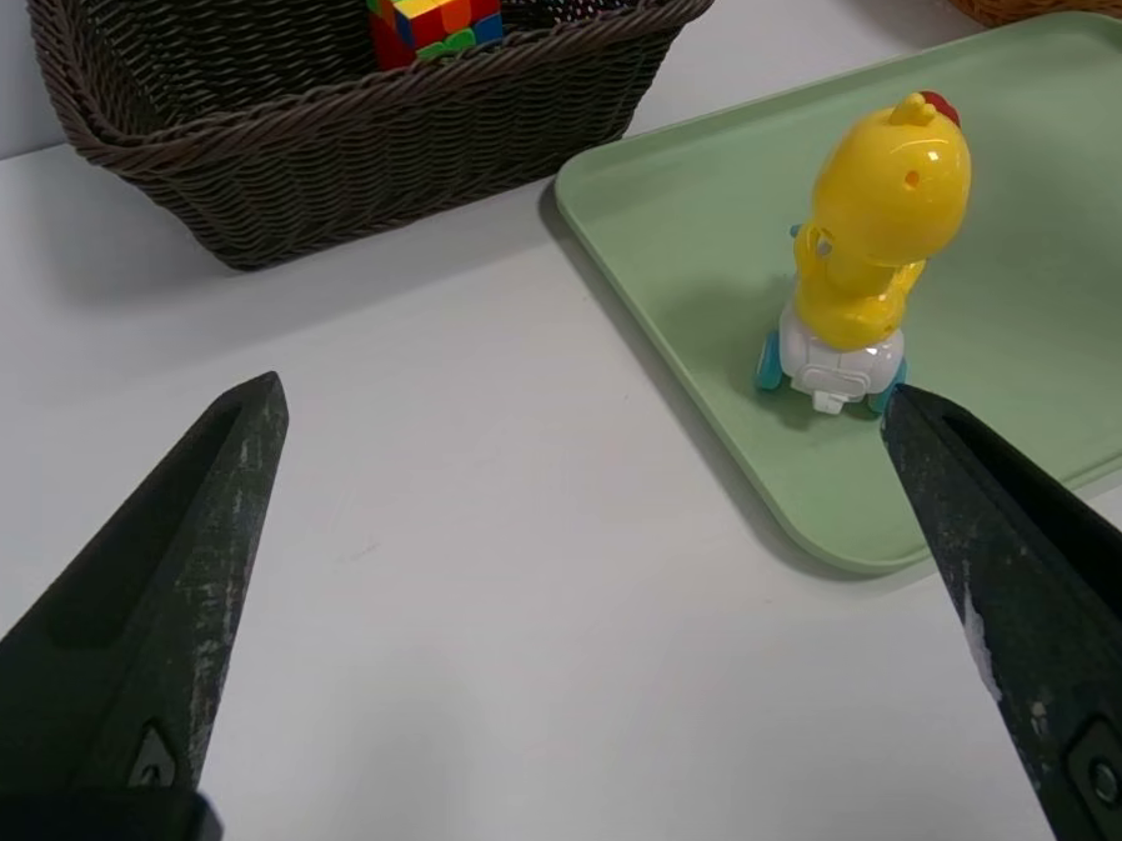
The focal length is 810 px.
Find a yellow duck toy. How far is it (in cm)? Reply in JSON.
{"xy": [891, 190], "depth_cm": 25.8}
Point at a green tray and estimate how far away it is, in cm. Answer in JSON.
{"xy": [1113, 319], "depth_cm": 35.8}
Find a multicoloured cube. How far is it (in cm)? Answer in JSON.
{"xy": [436, 9], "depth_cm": 41.4}
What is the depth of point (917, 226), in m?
0.263
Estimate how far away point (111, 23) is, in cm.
41.3
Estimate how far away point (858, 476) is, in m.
0.317
